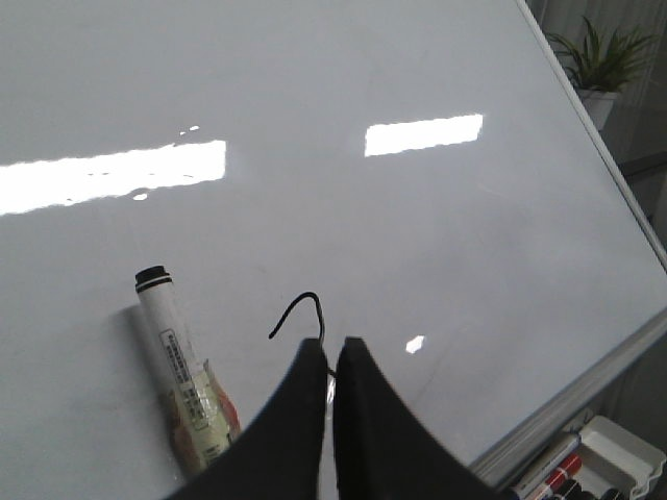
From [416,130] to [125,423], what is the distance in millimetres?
287

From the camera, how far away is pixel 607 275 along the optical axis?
497mm

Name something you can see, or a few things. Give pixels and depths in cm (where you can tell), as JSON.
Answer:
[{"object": "marker", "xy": [179, 365], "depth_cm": 21.2}, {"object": "potted plant", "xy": [604, 57]}]

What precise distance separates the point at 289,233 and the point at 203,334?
7.8 centimetres

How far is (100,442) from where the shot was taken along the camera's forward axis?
0.21m

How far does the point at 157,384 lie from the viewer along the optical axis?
0.740 feet

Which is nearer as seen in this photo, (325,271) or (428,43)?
(325,271)

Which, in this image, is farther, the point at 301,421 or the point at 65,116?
the point at 65,116

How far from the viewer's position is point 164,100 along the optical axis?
0.922 ft

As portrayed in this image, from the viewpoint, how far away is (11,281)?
0.21 metres

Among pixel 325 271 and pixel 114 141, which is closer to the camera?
pixel 114 141

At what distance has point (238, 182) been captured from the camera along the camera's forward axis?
289mm

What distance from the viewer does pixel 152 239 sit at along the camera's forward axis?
25.0cm

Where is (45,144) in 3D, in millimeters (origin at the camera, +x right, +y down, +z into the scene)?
(-132, -39, 238)

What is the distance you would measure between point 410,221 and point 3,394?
0.824ft

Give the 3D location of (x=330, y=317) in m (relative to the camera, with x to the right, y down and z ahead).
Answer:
(-0.002, 0.050, 0.292)

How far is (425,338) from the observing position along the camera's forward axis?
1.085 ft

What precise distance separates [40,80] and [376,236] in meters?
0.20
